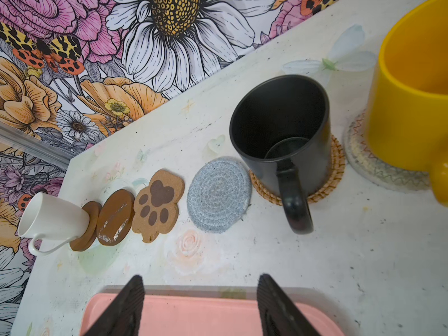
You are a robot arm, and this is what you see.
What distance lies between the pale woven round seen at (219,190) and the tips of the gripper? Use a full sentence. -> From the end effector fingertips to the pale woven round seen at (219,190) it is 19.0 cm.
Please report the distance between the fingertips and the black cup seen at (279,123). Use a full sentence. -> The gap between the jaw tips and the black cup seen at (279,123) is about 18.4 cm.
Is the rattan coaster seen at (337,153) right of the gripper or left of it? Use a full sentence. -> From the hand's current position, the rattan coaster seen at (337,153) is to the right.
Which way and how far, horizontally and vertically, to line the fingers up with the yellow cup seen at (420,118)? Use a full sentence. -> To aim the arm at the yellow cup seen at (420,118), jog it 14.1 cm right and 6.5 cm up.
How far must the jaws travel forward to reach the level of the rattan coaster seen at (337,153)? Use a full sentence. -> Along the tool axis, the rattan coaster seen at (337,153) sits beyond the tool tip by 13.8 cm.
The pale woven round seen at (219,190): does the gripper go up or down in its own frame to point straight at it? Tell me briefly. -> It's down.
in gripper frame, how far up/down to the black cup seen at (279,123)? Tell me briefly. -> Move the gripper 4.2 cm up.
